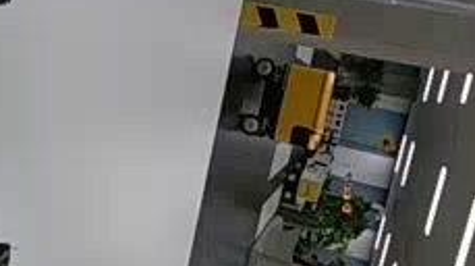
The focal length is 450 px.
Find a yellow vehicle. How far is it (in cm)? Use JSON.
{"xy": [289, 119], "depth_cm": 408.4}
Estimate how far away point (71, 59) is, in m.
0.281
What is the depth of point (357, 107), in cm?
1189.6
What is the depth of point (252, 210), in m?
5.891
